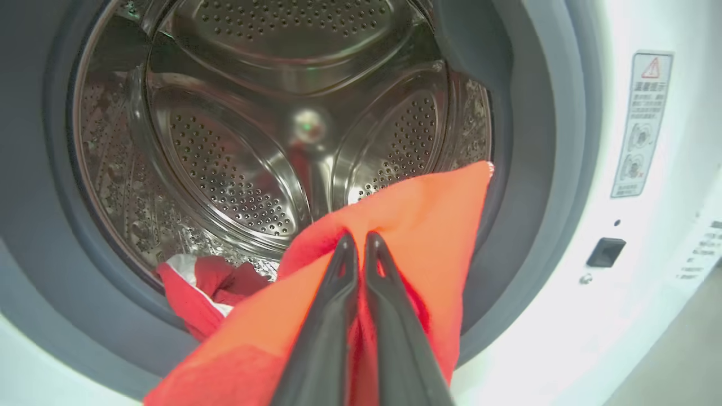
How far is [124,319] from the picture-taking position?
20.3cm

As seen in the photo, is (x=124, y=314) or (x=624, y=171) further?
(x=124, y=314)

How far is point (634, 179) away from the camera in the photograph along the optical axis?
0.133 meters

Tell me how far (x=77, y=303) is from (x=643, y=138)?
13.68 inches

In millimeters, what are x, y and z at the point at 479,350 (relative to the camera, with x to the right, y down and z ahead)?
(76, 99, 173)

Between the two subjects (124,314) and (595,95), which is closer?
(595,95)

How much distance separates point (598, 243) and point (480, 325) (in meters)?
0.080

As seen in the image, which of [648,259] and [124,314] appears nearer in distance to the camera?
[648,259]

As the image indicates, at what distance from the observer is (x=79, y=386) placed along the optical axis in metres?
0.156

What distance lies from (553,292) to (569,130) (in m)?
0.097

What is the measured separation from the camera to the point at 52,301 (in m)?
0.166

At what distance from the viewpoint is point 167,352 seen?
0.674ft

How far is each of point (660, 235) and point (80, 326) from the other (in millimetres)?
355

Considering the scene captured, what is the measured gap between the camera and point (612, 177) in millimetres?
132

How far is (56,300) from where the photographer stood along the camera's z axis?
0.552ft

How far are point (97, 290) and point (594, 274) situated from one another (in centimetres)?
33.6

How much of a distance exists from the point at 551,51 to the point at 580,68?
1.6cm

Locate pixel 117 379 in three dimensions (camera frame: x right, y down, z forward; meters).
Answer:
(-0.161, 0.123, 0.175)

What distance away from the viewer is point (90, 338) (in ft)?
0.582

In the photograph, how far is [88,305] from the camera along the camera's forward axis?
187mm

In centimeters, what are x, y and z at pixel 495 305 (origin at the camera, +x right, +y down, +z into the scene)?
(7.7, 6.2, 15.4)
